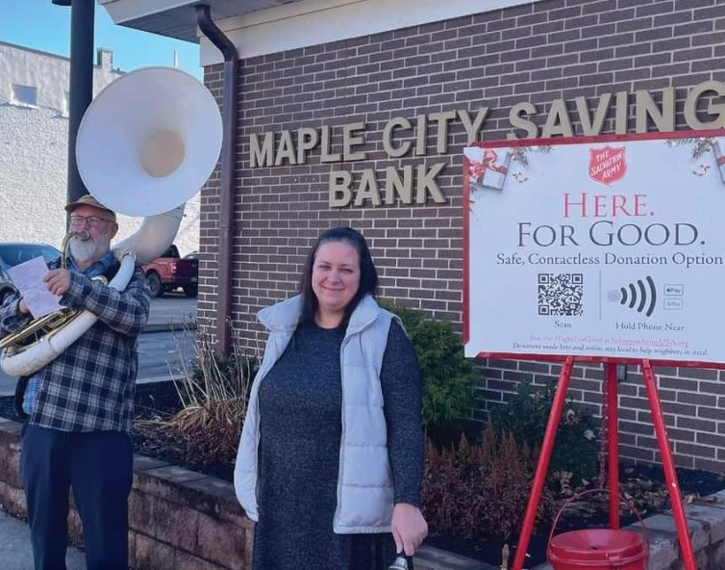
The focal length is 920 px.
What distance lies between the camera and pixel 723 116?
517cm

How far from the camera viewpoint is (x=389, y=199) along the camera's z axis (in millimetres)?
6771

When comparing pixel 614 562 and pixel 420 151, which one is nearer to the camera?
pixel 614 562

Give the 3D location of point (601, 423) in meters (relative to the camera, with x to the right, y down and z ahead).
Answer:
(1.40, 0.81, 5.42)

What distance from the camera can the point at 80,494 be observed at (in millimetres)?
3667

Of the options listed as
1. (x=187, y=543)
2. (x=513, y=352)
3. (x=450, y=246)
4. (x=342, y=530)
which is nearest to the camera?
(x=342, y=530)

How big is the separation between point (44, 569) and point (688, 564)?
2468mm

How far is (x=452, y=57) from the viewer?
6.50 metres

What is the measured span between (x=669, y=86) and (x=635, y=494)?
238cm

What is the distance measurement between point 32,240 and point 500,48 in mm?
27620

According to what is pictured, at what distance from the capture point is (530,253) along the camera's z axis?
331 cm

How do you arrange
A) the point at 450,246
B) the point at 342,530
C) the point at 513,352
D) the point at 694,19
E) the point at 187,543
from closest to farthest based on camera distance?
the point at 342,530, the point at 513,352, the point at 187,543, the point at 694,19, the point at 450,246

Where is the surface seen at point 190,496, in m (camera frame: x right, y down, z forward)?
(-0.82, 1.01, 4.40)

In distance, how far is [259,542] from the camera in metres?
2.77

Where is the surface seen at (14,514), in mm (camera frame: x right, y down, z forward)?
(-2072, 1366, 5460)

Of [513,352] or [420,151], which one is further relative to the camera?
[420,151]

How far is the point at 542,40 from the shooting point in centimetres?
600

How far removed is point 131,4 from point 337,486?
657 centimetres

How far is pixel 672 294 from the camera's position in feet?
10.2

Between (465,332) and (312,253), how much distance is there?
820mm

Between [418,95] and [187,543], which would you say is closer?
[187,543]

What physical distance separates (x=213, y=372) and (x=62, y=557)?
9.28 feet

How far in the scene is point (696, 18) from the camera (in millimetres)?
5338
